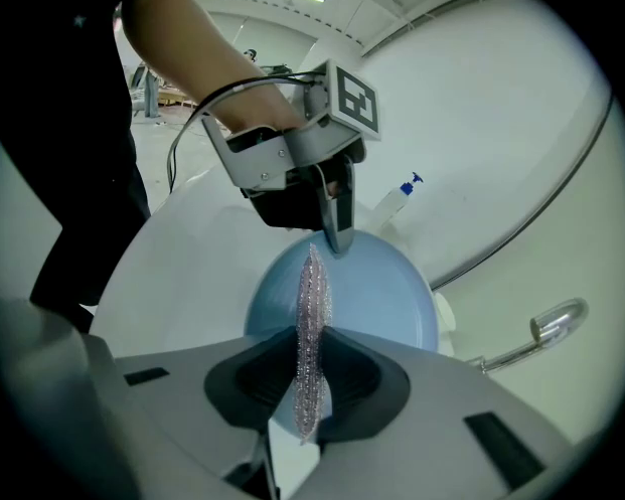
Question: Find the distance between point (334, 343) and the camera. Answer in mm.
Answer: 83 millimeters from the camera.

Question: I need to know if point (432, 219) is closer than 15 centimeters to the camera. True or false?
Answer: false

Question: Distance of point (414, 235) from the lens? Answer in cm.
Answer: Approximately 37.5 centimeters.

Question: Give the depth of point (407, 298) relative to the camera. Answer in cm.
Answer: Approximately 17.3 centimeters.

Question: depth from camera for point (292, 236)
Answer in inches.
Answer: 11.9 inches from the camera.

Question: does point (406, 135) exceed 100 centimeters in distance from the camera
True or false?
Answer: false

